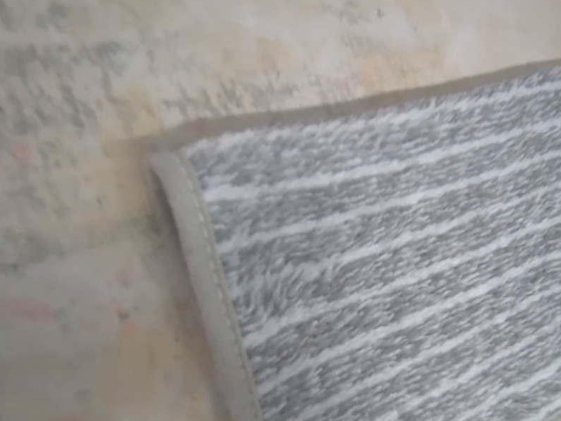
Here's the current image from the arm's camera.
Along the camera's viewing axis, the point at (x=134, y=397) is 5.0 inches out.
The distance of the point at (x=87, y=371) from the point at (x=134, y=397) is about 0.5 inches.
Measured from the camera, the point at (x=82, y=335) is 5.1 inches away.
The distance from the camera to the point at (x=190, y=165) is 5.6 inches.
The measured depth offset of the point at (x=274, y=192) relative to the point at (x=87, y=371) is 0.8 inches.
